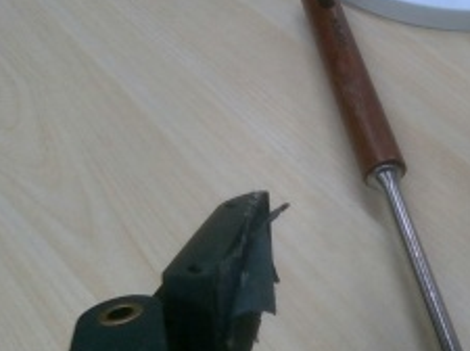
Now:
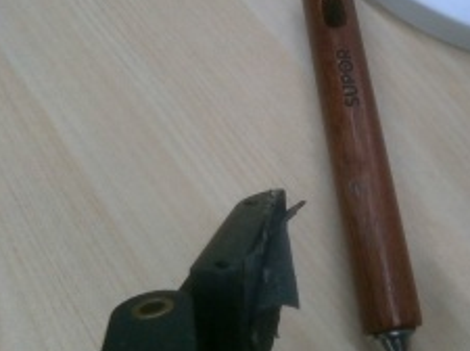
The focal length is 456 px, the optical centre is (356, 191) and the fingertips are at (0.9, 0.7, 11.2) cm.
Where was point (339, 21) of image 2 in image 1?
[330, 4]
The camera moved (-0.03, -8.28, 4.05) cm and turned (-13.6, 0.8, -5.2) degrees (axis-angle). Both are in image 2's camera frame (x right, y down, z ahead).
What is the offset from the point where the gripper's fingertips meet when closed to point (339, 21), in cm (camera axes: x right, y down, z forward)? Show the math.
Match in image 1: (330, 4)
Lens distortion: small
Without the rotation = (330, 4) rotated by (13.6, -0.8, 5.2) degrees = (344, -141)
Parallax in y = -141 - 21 = -162 px
Pixels from centre = -141 - 191 = -332 px
Depth = (focal length * move down - pixels from centre * move ahead) / parallax = (456 * (-8.28) - (-332) * 4.05) / (-162) = (-3775.68 - (-1344.6)) / (-162) = -2431.08 / (-162) = 15.0 cm
Right of the camera = (x - centre x) * depth / focal length = (339 - 356) * 15.0 / 456 = -0.6 cm
Down from the camera = (y - centre y) * depth / focal length = (21 - 191) * 15.0 / 456 = -5.6 cm
Offset = (right, down, depth) - fingertips = (-0.6, -5.6, 15.0) - (0.9, 0.7, 11.2) = (-1.5, -6.3, 3.8) cm
Is that point where the fingertips would close? no
